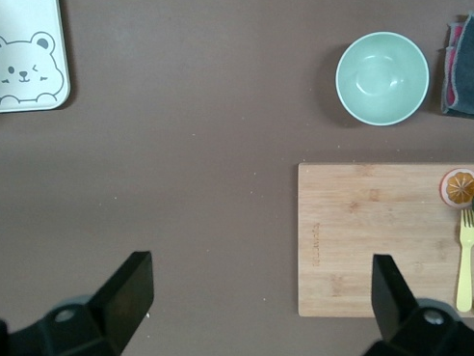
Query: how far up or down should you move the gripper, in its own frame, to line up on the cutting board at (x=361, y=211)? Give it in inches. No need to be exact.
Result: down by 4 inches
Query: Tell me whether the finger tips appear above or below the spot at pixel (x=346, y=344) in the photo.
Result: above
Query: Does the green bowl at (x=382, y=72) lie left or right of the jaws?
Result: right
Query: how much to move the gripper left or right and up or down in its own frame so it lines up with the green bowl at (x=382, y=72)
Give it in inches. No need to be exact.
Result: right by 6 inches and up by 4 inches
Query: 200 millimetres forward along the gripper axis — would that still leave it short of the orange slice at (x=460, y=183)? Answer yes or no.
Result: yes
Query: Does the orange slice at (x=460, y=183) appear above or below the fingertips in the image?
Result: above
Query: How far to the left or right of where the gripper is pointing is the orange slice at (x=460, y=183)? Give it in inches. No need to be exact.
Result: right by 10 inches
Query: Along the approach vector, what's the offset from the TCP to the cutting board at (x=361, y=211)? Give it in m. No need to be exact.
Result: 0.37 metres
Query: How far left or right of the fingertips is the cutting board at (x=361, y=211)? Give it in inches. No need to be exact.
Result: right by 5 inches
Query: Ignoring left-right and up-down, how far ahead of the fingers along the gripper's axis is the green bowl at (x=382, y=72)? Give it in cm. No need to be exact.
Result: 37 centimetres
